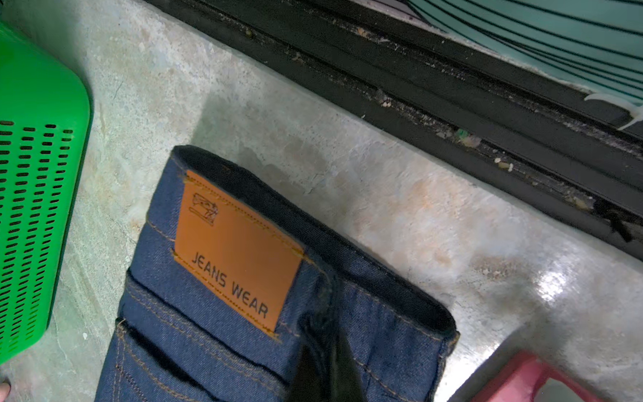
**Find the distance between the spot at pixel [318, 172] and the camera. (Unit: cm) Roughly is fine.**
15 centimetres

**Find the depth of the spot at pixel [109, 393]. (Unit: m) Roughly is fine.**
0.19 metres

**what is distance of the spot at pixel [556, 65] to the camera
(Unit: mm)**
134 millimetres

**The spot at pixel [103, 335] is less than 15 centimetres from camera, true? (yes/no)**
no

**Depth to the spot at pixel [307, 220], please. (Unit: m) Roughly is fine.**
0.15 metres

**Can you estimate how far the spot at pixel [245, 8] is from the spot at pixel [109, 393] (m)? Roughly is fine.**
0.29 metres

